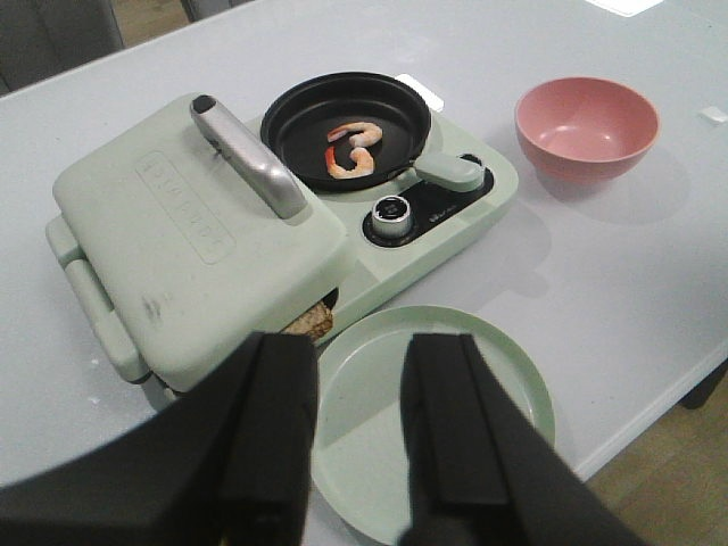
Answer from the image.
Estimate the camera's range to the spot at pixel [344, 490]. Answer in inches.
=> Approx. 15.5 inches.
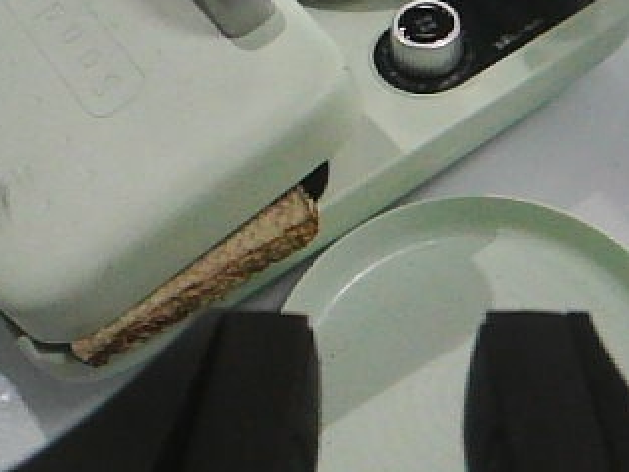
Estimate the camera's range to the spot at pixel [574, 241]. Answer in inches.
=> Approx. 17.6 inches.
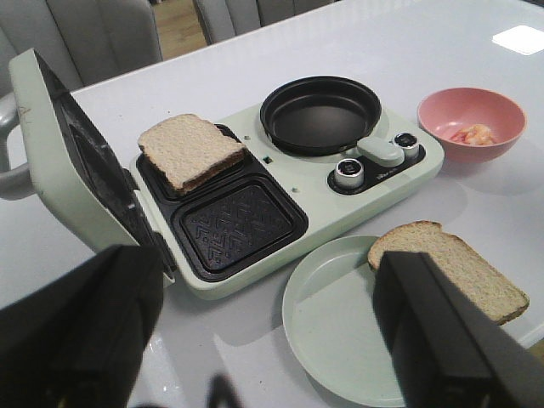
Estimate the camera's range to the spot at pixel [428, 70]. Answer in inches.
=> Approx. 29.5 inches.
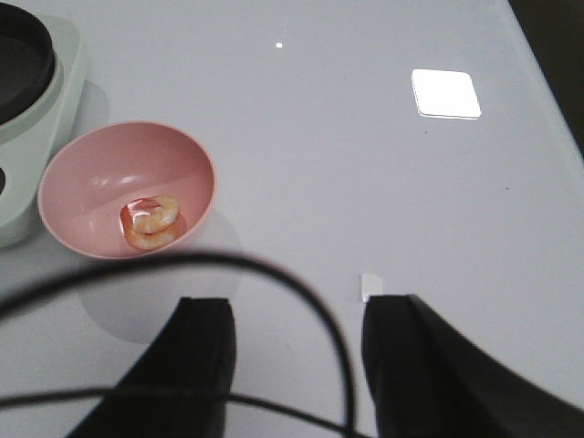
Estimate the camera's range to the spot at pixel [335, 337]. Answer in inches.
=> Approx. 14.3 inches.
